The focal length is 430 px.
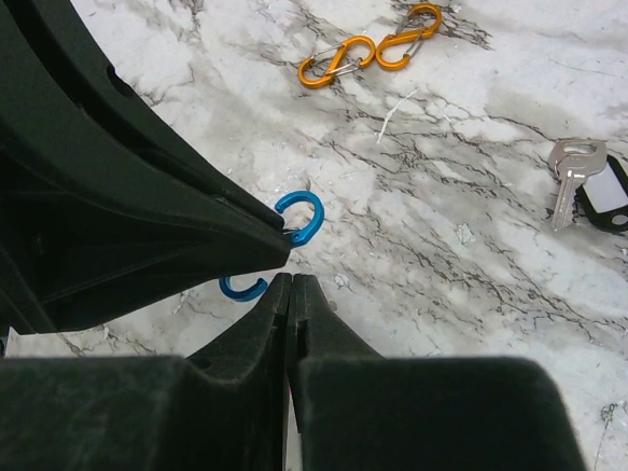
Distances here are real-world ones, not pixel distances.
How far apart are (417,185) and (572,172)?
7.6 cm

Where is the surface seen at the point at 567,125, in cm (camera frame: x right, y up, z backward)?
(13.5, 5.9, -22.4)

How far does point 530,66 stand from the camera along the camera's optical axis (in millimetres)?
239

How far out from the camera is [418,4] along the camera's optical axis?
261 millimetres

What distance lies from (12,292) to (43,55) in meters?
0.056

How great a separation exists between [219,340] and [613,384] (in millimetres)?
185

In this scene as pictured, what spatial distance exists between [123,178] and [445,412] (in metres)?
0.085

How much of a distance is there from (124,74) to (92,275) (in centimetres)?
24.5

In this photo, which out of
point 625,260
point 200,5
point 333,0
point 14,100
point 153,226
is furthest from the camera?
point 200,5

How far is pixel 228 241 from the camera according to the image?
136 mm

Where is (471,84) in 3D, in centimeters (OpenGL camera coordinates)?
(9.1, 8.7, -24.4)

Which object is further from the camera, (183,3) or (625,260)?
(183,3)

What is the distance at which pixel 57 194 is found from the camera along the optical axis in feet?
0.283

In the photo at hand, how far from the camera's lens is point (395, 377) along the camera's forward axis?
3.3 cm

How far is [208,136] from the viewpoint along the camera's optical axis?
0.274 meters

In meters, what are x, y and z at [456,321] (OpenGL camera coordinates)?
(0.070, -0.042, -0.208)

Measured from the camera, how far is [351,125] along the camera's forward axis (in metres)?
0.253

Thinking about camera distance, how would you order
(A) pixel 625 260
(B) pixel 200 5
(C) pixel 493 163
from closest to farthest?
(A) pixel 625 260 < (C) pixel 493 163 < (B) pixel 200 5

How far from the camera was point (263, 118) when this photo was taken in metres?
0.269

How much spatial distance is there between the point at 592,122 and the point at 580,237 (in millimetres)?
65

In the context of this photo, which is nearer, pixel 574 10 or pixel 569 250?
pixel 569 250

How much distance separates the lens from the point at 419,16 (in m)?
0.265

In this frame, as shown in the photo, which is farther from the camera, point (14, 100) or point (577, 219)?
point (577, 219)
